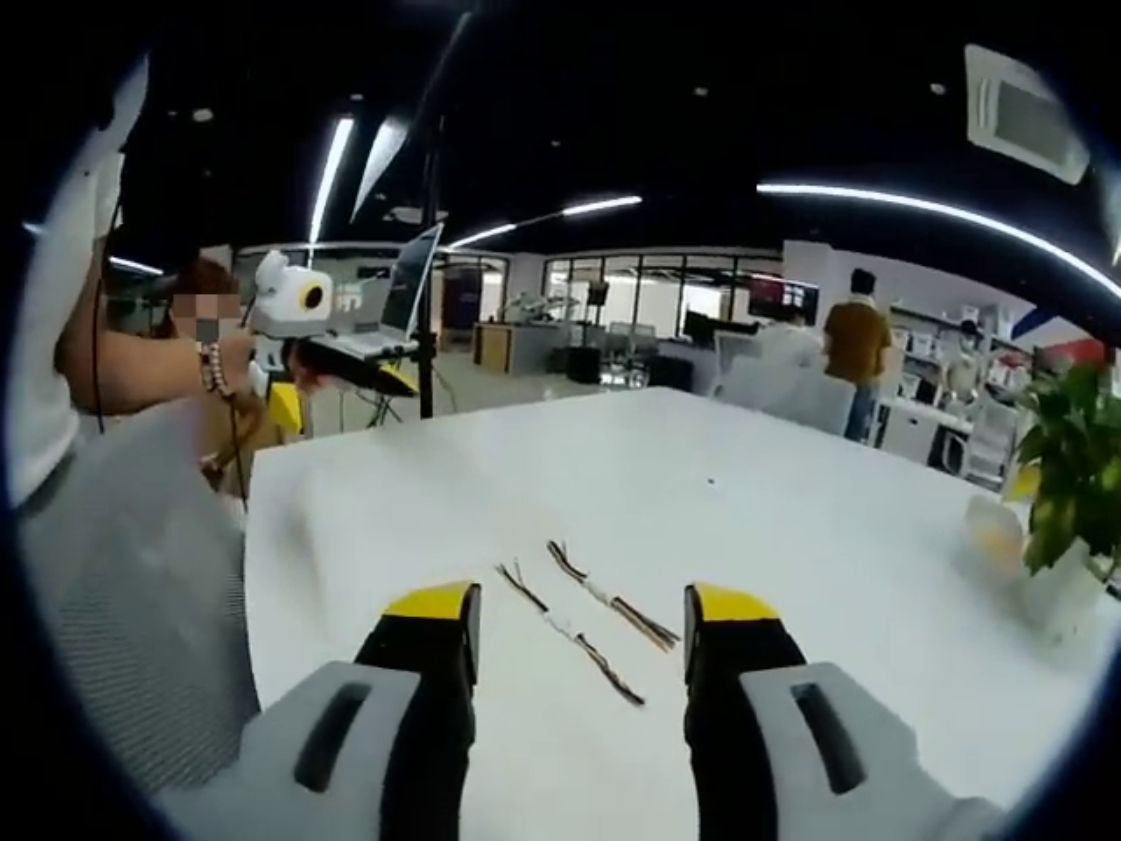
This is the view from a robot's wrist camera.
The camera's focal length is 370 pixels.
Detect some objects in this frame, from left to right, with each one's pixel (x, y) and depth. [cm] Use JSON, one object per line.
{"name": "ceiling air conditioner", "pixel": [407, 214], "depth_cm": 474.6}
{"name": "white office chair", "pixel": [617, 347], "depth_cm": 596.3}
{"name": "white office chair", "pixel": [643, 337], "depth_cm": 585.5}
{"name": "wire bundle", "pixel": [664, 638], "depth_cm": 24.6}
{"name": "gray mesh chair", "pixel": [759, 384], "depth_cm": 109.5}
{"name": "wall-mounted screen", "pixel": [773, 298], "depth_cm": 287.7}
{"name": "gray mesh chair", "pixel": [822, 402], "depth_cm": 92.1}

